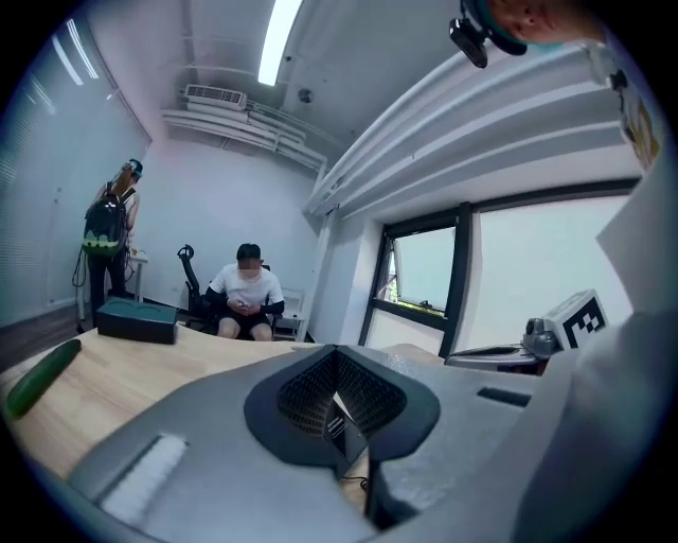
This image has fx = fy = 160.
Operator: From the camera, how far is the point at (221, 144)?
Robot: 1.86 metres.
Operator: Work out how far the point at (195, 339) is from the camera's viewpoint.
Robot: 0.39 metres.
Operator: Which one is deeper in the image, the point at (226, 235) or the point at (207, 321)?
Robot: The point at (226, 235).
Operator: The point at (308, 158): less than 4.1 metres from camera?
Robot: Yes.
